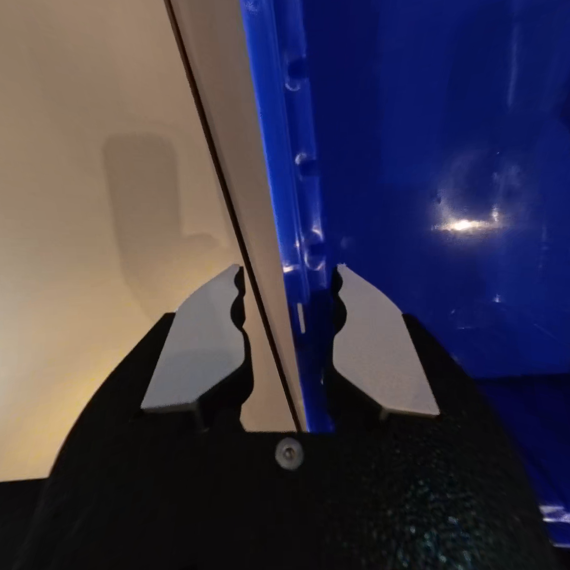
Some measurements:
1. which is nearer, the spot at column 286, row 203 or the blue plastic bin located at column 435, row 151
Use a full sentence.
The nearer to the camera, of the spot at column 286, row 203 and the blue plastic bin located at column 435, row 151, is the spot at column 286, row 203.
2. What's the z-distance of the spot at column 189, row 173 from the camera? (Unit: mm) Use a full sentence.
In camera coordinates, the spot at column 189, row 173 has a depth of 185mm.
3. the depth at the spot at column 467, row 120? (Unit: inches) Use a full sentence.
The z-distance from the camera to the spot at column 467, row 120 is 6.2in.
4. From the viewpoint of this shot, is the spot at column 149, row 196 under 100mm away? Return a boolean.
false
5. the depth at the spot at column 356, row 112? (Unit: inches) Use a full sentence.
The distance between the lens and the spot at column 356, row 112 is 6.4in.
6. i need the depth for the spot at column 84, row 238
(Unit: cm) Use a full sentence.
The estimated depth of the spot at column 84, row 238 from the camera is 21.1cm.
